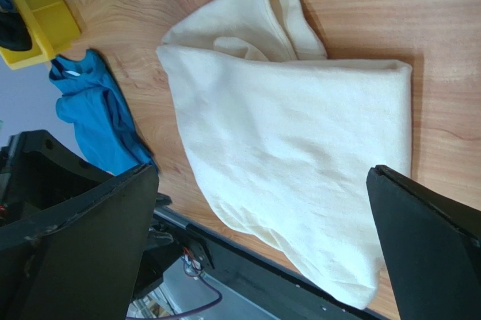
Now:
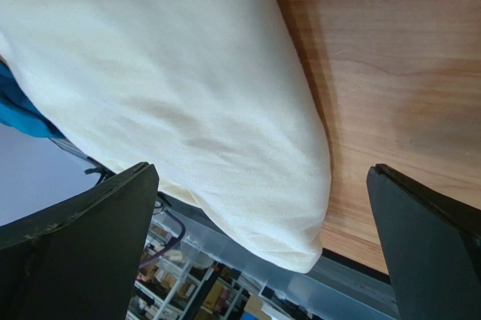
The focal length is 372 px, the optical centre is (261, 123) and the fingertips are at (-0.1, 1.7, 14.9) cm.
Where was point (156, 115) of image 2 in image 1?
[305, 150]
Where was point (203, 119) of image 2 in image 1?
[336, 156]
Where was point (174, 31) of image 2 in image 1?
[351, 99]
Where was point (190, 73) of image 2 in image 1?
[345, 124]
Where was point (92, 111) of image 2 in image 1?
[235, 149]
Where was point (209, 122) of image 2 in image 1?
[339, 159]
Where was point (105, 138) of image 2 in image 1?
[236, 171]
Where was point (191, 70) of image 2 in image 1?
[347, 123]
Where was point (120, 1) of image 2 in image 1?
[333, 79]
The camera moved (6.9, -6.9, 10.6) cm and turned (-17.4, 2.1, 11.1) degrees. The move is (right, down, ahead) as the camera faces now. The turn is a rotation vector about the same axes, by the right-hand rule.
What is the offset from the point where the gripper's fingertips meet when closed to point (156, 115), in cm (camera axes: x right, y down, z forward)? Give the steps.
Same point in image 1: (305, 150)
Lens distortion: small
Without the rotation = (305, 150) rotated by (17.4, -2.1, -11.1) degrees = (286, 28)
Shift in x = 286 - 156 = 130 px
Pixels from centre = 286 - 261 = 25 px
Depth = (focal length * move right - pixels from centre * move ahead) / shift = (372 * 6.9 - 25 * 10.6) / 130 = (2566.8 - 265) / 130 = 2301.8 / 130 = 17.7 cm
Right of the camera = (x - centre x) * depth / focal length = (156 - 261) * 17.7 / 372 = -5.0 cm
Down from the camera = (y - centre y) * depth / focal length = (115 - 123) * 17.7 / 372 = -0.4 cm
Offset = (right, down, depth) - fingertips = (-5.0, -0.4, 17.7) - (-0.1, 1.7, 14.9) = (-4.9, -2.1, 2.8) cm
Between the fingers? no
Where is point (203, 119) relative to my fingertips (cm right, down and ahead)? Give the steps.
Same point in image 1: (336, 156)
Lens distortion: small
Without the rotation = (336, 156) rotated by (17.4, -2.1, -11.1) degrees = (317, 28)
Shift in x = 317 - 203 = 114 px
Pixels from centre = 317 - 261 = 56 px
Depth = (focal length * move right - pixels from centre * move ahead) / shift = (372 * 6.9 - 56 * 10.6) / 114 = (2566.8 - 593.6) / 114 = 1973.2 / 114 = 17.3 cm
Right of the camera = (x - centre x) * depth / focal length = (203 - 261) * 17.3 / 372 = -2.7 cm
Down from the camera = (y - centre y) * depth / focal length = (119 - 123) * 17.3 / 372 = -0.2 cm
Offset = (right, down, depth) - fingertips = (-2.7, -0.2, 17.3) - (-0.1, 1.7, 14.9) = (-2.6, -1.9, 2.4) cm
Between the fingers? no
